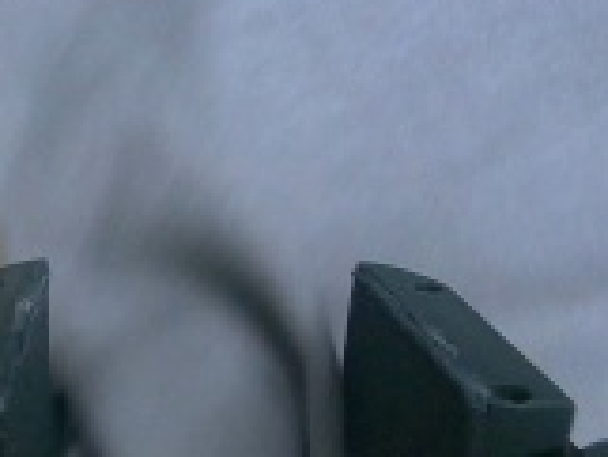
The z-distance from the camera to the spot at pixel (243, 228) is 118 millimeters.
The z-distance from the camera to the spot at pixel (156, 349) is 109 millimeters.
The z-distance from the camera to the spot at pixel (360, 375) is 99 millimeters.
The z-distance from the camera to the spot at pixel (251, 262) is 115 millimeters.
The z-distance from the camera to the spot at pixel (273, 100) is 138 millimeters.
The z-distance from the camera to the spot at pixel (541, 202) is 146 millimeters.
The distance from the camera to the spot at pixel (220, 258) is 115 millimeters.
